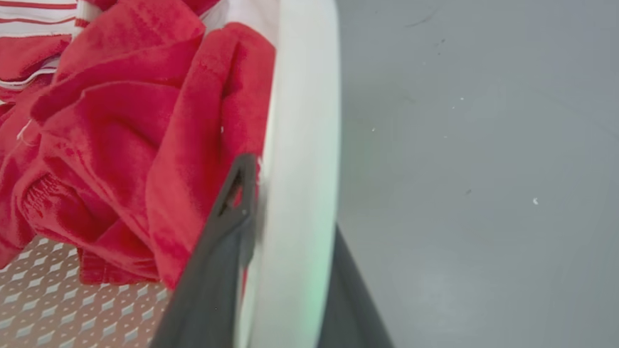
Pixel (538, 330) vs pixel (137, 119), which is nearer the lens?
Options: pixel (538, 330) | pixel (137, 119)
pixel (137, 119)
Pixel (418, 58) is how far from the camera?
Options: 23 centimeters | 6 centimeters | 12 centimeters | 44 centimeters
23 centimeters
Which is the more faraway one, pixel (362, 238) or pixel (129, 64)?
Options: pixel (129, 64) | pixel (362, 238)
pixel (362, 238)
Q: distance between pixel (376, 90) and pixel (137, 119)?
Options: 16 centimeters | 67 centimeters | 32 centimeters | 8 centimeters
16 centimeters
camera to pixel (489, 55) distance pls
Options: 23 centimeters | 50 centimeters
23 centimeters
